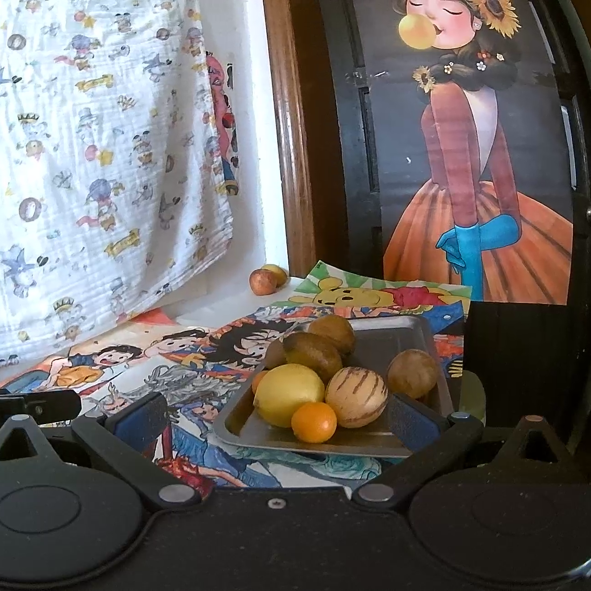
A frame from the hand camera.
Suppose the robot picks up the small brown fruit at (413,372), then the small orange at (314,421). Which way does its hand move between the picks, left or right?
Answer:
left
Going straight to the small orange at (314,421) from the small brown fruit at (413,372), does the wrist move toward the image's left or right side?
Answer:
left
